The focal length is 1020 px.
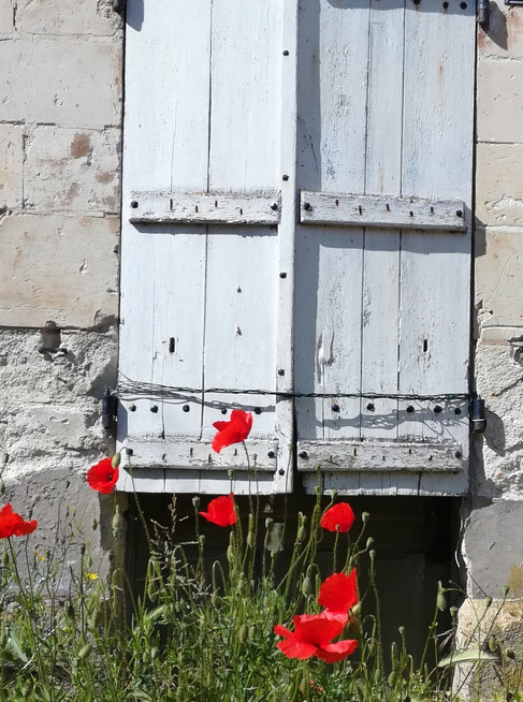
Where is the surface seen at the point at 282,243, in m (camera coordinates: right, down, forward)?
(0.07, -0.34, 3.21)

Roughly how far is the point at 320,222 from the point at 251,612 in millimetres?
1444

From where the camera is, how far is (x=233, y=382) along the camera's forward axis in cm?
322

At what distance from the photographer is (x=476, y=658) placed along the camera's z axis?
2.29m

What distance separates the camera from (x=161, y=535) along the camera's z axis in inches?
134

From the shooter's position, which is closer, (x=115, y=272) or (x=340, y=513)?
(x=340, y=513)

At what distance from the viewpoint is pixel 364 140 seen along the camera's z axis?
3272 millimetres

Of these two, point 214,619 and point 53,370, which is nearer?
point 214,619

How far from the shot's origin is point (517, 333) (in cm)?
331

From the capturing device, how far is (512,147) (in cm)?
331

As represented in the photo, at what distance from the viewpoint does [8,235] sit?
325 centimetres

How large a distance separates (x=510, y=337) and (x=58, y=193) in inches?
60.2

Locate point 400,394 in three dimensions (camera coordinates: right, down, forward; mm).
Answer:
(440, 137, 3246)

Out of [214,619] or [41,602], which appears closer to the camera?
[214,619]

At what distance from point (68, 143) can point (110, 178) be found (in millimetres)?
174

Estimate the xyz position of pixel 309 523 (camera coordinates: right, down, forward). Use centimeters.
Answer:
(16, 56, 338)

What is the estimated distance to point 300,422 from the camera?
127 inches

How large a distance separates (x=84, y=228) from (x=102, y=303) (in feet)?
0.81

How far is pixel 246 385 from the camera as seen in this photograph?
3218mm

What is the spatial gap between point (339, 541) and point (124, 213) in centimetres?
133

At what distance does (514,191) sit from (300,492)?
1.21 meters
